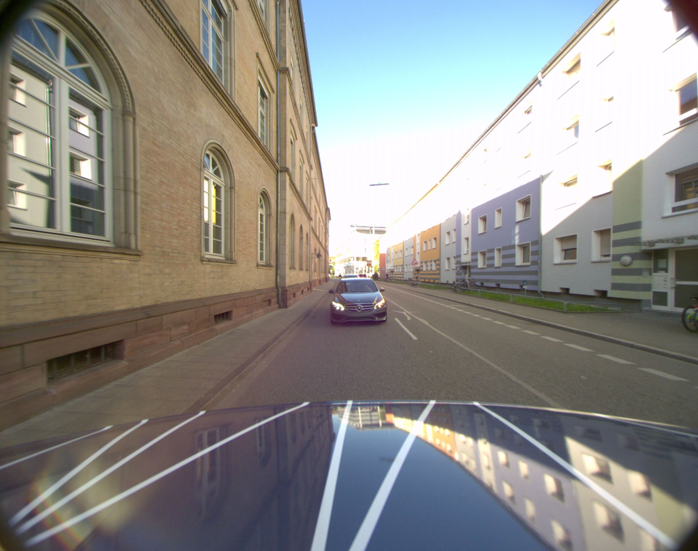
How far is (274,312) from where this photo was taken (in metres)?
9.74

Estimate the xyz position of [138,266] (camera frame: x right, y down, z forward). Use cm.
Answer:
(-330, -18, 381)

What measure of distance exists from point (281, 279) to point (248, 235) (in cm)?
311

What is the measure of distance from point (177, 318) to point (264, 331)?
2.62 meters

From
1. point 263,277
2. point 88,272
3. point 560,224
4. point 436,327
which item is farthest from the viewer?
point 560,224

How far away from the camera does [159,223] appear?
422 centimetres

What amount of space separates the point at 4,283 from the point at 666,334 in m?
12.9

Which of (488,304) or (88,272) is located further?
(488,304)

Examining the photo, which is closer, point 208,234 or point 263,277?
point 208,234

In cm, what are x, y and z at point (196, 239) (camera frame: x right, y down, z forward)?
(-325, -83, 518)

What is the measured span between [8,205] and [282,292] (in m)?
7.95

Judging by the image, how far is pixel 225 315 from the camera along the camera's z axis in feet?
20.4

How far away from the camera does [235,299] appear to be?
22.5ft

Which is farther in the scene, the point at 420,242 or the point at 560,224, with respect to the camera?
the point at 420,242

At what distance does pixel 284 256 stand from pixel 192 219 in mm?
5376

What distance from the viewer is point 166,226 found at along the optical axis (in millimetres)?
4364

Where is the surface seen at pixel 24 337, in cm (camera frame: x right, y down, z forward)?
(-331, 60, 249)

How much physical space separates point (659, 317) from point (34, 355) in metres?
14.7

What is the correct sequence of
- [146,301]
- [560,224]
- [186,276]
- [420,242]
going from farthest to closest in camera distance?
[420,242] → [560,224] → [186,276] → [146,301]

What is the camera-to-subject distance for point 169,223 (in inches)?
175

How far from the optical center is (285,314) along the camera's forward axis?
32.0 feet

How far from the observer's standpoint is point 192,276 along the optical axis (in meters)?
5.05

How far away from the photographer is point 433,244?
30.8m
